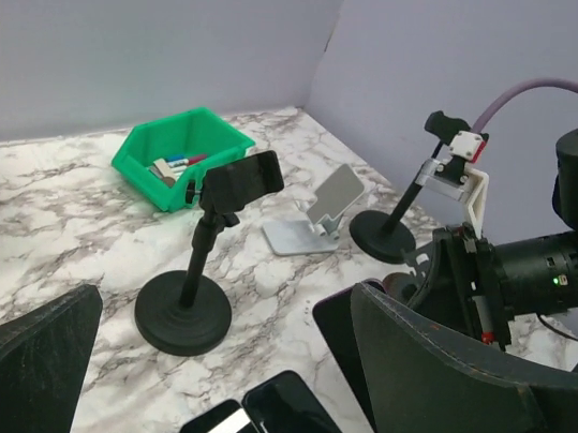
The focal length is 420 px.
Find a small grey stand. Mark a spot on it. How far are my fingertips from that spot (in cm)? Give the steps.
Where the fingertips would meet: at (225, 294), depth ≈ 14.9 cm
Small grey stand: at (313, 235), depth ≈ 64.9 cm
Forward = object depth − fingertip depth = 64.9 − 14.9 = 50.0 cm
Right of the fingertips ≈ 11.3 cm
Down from the fingertips ≈ -2.8 cm
Straight-line distance = √(forward² + right² + down²) = √(50.0² + 11.3² + (-2.8)²) = 51.3 cm
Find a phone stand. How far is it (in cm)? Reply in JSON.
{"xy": [182, 310], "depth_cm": 47.7}
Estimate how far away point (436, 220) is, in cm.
80.1
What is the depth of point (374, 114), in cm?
86.2
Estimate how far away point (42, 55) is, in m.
0.58
